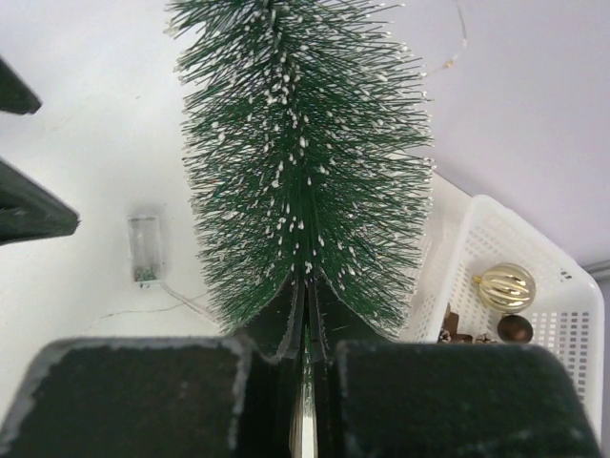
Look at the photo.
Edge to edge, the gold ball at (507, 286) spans 7.6cm.
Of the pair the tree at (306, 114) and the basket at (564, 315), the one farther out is the basket.
